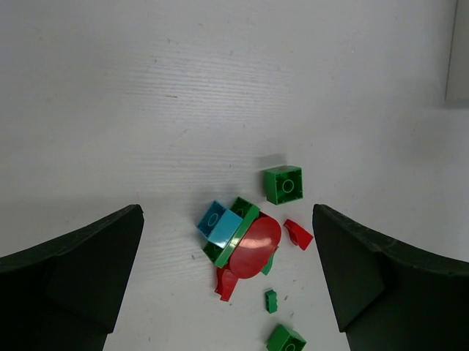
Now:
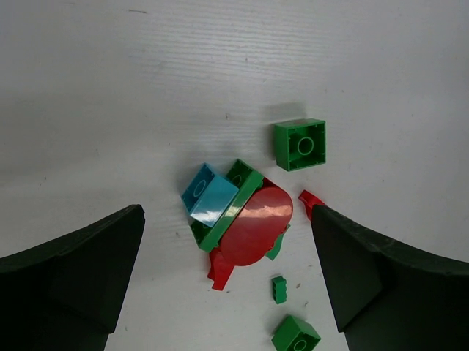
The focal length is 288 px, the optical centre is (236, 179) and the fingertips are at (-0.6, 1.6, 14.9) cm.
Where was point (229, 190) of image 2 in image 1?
[235, 219]
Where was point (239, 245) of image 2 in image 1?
[243, 262]
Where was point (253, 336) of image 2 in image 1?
[250, 344]
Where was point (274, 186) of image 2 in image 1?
[267, 216]
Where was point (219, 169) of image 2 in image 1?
[225, 205]
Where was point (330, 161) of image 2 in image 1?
[305, 197]
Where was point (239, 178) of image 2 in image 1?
[241, 211]
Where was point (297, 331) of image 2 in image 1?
[287, 336]
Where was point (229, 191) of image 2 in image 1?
[236, 220]
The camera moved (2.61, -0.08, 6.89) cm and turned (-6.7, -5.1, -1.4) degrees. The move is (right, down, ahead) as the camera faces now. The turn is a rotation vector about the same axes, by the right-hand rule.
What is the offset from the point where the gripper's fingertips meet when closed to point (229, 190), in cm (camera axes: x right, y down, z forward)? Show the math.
Match in image 1: (235, 219)
Lens distortion: small
Without the rotation = (235, 219) rotated by (6.7, 5.1, 1.4) degrees = (260, 185)
Disparity in x = 260 - 229 = 31 px
Pixels from centre = 260 - 236 = 24 px
Depth = (focal length × move right - pixels from centre × move ahead) / disparity = (288 × 2.61 - 24 × 6.89) / 31 = (751.68 - 165.36) / 31 = 586.32 / 31 = 18.9 cm
Right of the camera = (x - centre x) × depth / focal length = (229 - 236) × 18.9 / 288 = -0.5 cm
Down from the camera = (y - centre y) × depth / focal length = (190 - 179) × 18.9 / 288 = 0.7 cm
Offset = (right, down, depth) - fingertips = (-0.5, 0.7, 18.9) - (-0.6, 1.6, 14.9) = (0.1, -0.9, 4.0) cm
Between the fingers? no
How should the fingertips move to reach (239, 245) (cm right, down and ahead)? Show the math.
Match in image 1: (243, 262)
Lens distortion: small
Without the rotation = (243, 262) rotated by (6.7, 5.1, 1.4) degrees = (267, 227)
Disparity in x = 267 - 239 = 28 px
Pixels from centre = 267 - 236 = 31 px
Depth = (focal length × move right - pixels from centre × move ahead) / disparity = (288 × 2.61 - 31 × 6.89) / 28 = (751.68 - 213.59) / 28 = 538.09 / 28 = 19.2 cm
Right of the camera = (x - centre x) × depth / focal length = (239 - 236) × 19.2 / 288 = 0.2 cm
Down from the camera = (y - centre y) × depth / focal length = (245 - 179) × 19.2 / 288 = 4.4 cm
Offset = (right, down, depth) - fingertips = (0.2, 4.4, 19.2) - (-0.6, 1.6, 14.9) = (0.8, 2.8, 4.3) cm
Between the fingers? no
